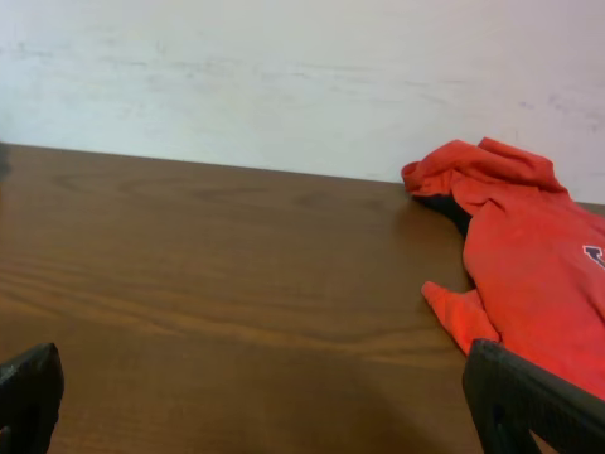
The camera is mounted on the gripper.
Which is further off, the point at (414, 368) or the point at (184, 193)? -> the point at (184, 193)
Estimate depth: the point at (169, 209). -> about 0.482 m
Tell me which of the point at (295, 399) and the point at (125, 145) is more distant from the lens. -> the point at (125, 145)
